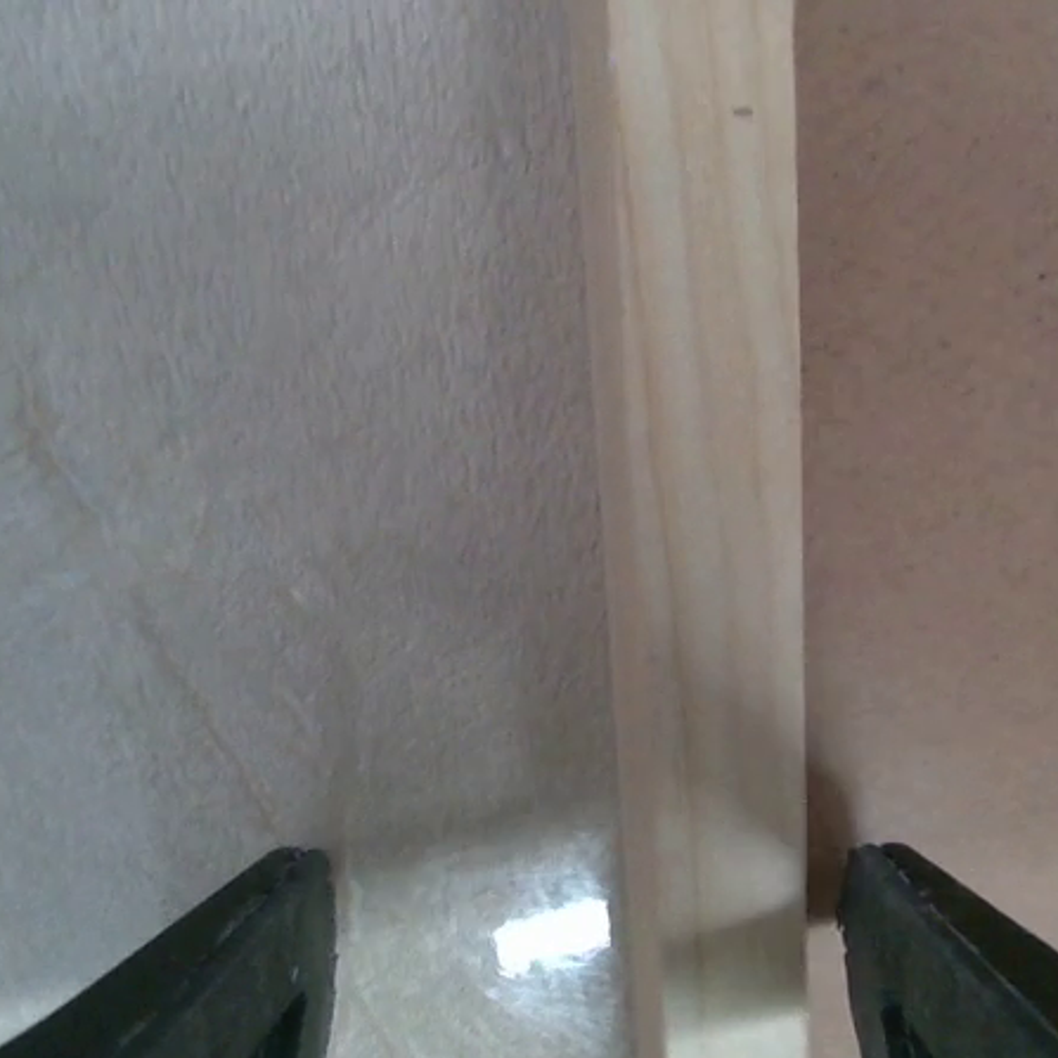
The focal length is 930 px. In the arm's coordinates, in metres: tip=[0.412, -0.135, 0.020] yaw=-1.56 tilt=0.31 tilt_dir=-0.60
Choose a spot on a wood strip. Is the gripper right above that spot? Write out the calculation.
Wood strip: at (685, 84)
Where the gripper would land: (577, 865)
Error right in the image ≈ 0.008 m
Error up in the image ≈ 0.075 m
Image right, in the arm's axes = (cos(yaw), sin(yaw)) = (cos(-1.56), sin(-1.56)) = (0.011, -1.000)
Image up, in the arm's axes = (-sin(yaw), cos(yaw)) = (1.000, 0.011)
Move = error right × image right + error up × image up = 0.008 × (0.011, -1.000) + 0.075 × (1.000, 0.011) = (0.075, -0.007) m
New position = tip + move = (0.412, -0.135) + (0.075, -0.007) = (0.487, -0.142) m
Distance to move = √(0.075² + (-0.007)²) = 0.075 m
Lined up (within 0.02 m)? 0.075 ≥ 0.02, so no
